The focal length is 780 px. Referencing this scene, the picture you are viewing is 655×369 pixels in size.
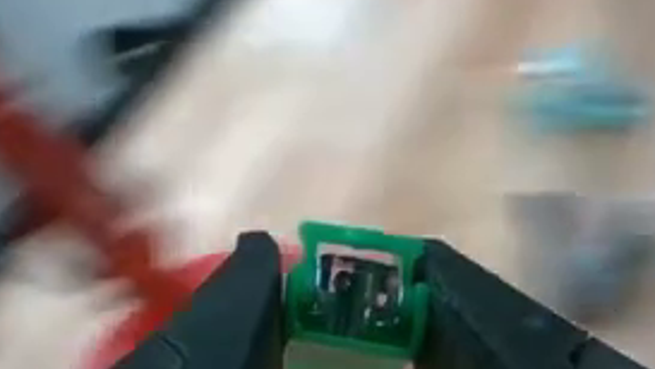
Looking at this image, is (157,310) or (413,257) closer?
(413,257)

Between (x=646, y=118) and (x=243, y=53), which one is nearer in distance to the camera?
(x=646, y=118)

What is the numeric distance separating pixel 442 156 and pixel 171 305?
185 mm

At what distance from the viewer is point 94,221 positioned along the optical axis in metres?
0.267

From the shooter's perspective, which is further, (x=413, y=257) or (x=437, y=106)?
(x=437, y=106)

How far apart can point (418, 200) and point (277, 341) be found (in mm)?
311

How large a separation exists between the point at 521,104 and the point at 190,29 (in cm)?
30.7

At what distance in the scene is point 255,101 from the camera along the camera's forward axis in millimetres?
514

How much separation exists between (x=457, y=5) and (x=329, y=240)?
1.479 feet

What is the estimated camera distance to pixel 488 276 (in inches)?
3.72

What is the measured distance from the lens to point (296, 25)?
57.4cm

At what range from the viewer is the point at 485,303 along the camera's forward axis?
0.283 feet

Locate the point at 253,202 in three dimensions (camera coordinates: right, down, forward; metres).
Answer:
(-0.042, 0.010, 0.436)

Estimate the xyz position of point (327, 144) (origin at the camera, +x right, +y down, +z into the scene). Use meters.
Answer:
(-0.001, -0.024, 0.455)

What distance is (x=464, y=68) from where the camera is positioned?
0.468 m

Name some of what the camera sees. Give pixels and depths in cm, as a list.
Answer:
- tiny green block (353, 293): 9.7 cm

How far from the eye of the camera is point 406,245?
100mm

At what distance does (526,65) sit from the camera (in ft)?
1.367
